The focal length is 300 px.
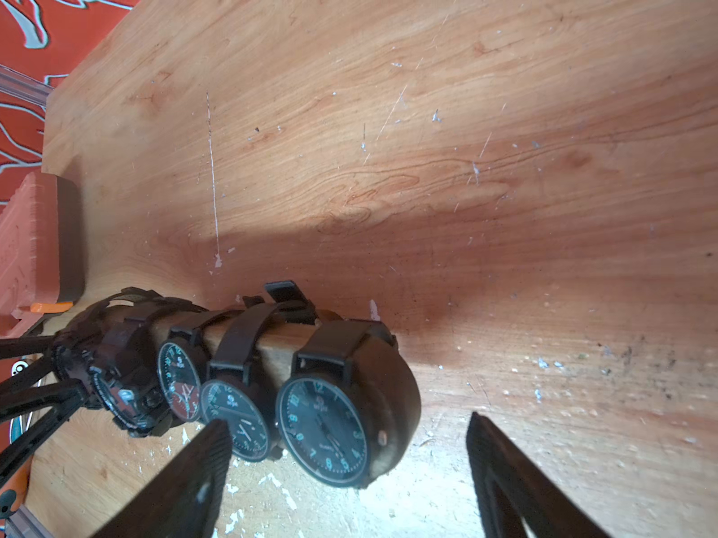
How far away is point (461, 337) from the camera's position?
0.173 metres

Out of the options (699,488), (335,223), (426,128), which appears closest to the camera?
(699,488)

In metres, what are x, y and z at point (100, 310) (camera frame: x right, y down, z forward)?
(-0.173, 0.026, 0.197)

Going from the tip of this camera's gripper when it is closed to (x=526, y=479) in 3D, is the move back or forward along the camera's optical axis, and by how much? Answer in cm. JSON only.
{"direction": "back", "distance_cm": 2.4}

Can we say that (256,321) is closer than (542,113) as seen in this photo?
Yes

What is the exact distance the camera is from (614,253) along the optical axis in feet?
0.466

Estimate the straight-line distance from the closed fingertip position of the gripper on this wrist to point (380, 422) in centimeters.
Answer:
1.1

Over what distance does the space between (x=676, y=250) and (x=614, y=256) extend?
0.068 ft

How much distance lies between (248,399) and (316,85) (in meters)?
0.219

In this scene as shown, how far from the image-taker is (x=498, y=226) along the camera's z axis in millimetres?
166

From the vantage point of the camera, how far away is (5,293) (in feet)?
1.435

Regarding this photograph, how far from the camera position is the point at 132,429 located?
6.70 inches

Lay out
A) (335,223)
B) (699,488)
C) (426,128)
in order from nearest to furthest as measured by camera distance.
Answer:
(699,488)
(426,128)
(335,223)

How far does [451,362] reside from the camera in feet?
0.573

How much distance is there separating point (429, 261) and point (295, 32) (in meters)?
0.219

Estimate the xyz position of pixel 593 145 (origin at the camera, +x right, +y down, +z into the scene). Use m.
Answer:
(0.113, -0.055, 0.147)

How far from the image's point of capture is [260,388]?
4.87 inches

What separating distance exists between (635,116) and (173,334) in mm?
242

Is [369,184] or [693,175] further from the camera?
[369,184]

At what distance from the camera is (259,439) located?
0.127 metres

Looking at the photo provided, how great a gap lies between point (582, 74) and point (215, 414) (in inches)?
9.18

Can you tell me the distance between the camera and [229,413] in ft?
0.428

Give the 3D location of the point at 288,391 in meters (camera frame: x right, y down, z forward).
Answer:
(-0.026, 0.043, 0.113)

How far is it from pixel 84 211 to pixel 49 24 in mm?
301

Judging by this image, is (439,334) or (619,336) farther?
(439,334)

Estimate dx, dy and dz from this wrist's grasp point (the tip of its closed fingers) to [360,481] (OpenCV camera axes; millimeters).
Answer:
(3, 21, 11)

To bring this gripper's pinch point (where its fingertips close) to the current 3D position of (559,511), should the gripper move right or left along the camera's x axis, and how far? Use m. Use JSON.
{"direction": "right", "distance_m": 0.043}
